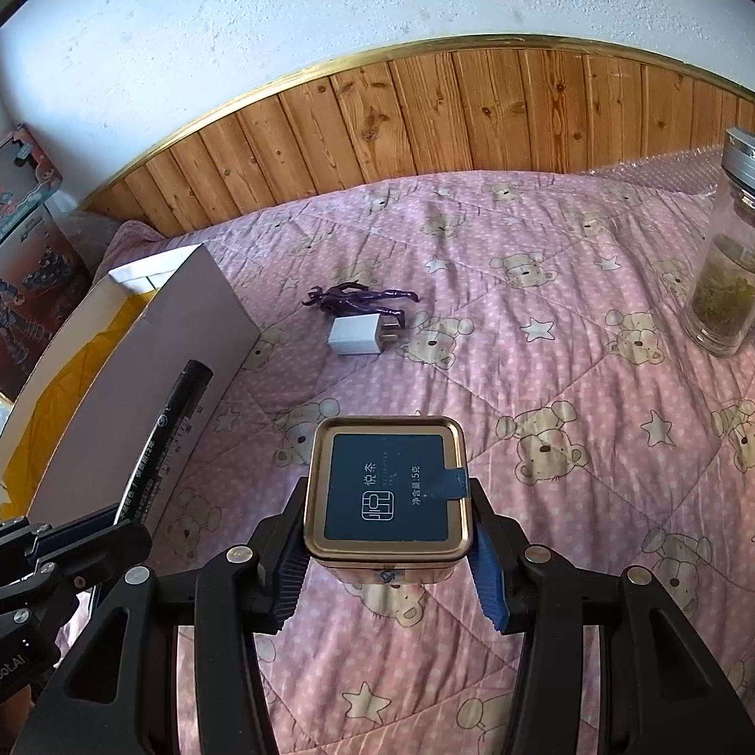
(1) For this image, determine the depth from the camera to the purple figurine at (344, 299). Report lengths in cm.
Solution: about 33.7 centimetres
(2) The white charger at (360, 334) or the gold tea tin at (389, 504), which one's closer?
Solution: the gold tea tin
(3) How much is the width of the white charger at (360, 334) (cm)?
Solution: about 3.4 centimetres
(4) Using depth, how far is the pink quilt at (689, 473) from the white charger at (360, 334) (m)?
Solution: about 0.276 metres
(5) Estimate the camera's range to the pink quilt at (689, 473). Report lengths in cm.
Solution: about 17.2 centimetres
